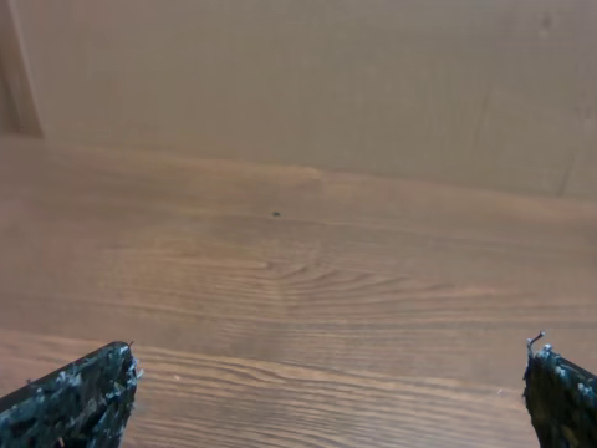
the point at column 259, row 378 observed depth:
0.291 metres
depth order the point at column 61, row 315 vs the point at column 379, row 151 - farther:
The point at column 379, row 151
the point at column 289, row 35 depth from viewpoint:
0.546 metres
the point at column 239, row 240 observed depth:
0.442 metres
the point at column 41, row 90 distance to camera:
0.642 metres
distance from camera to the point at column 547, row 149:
0.558 metres
